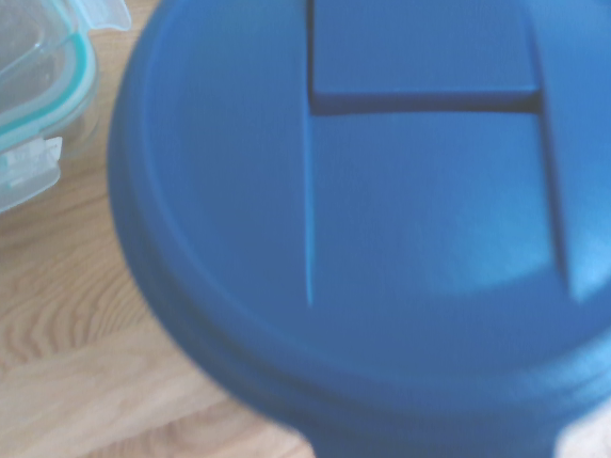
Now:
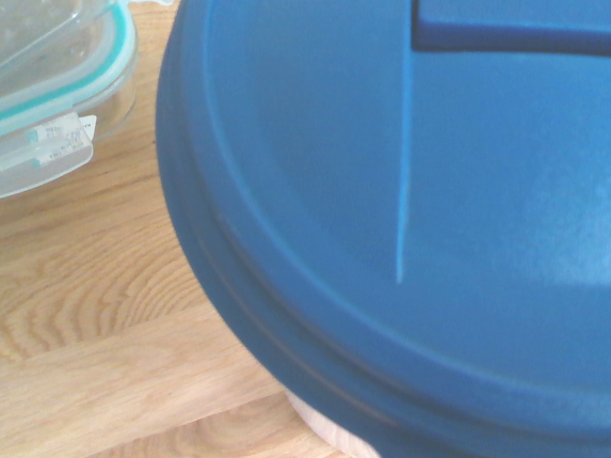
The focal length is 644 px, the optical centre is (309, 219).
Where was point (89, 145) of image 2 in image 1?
[55, 167]
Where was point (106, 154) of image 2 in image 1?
[73, 172]
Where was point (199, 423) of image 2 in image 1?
[172, 425]
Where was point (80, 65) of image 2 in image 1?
[45, 93]
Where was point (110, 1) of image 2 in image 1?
[70, 31]
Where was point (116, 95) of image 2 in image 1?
[81, 117]
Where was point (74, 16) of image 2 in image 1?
[37, 46]
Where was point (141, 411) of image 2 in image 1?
[116, 416]
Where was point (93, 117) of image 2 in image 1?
[59, 139]
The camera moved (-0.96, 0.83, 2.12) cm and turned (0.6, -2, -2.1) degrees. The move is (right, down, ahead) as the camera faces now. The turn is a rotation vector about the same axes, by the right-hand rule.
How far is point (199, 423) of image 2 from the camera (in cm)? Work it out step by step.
Same point in image 1: (172, 425)
Lens distortion: small
Corrected for the turn = (172, 425) rotated by (-0.6, 2, 2.1) degrees = (187, 426)
Disparity in x = 187 − 199 = -12 px
Pixels from centre = 187 − 309 = -122 px
Depth = (focal length × move right − pixels from centre × move ahead) / disparity = (644 × (-0.96) − (-122) × 2.12) / (-12) = (-618.24 − (-258.64)) / (-12) = -359.6 / (-12) = 30.0 cm
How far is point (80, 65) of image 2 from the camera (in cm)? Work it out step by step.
Same point in image 1: (45, 93)
Lens distortion: small
Corrected for the turn = (45, 93) rotated by (-0.6, 2, 2.1) degrees = (76, 93)
Disparity in y = 93 − 65 = 28 px
Pixels from centre = 93 − 219 = -126 px
Depth = (focal length × move down − pixels from centre × move ahead) / disparity = (644 × 0.83 − (-126) × 2.12) / 28 = (534.52 − (-267.12)) / 28 = 801.64 / 28 = 28.6 cm
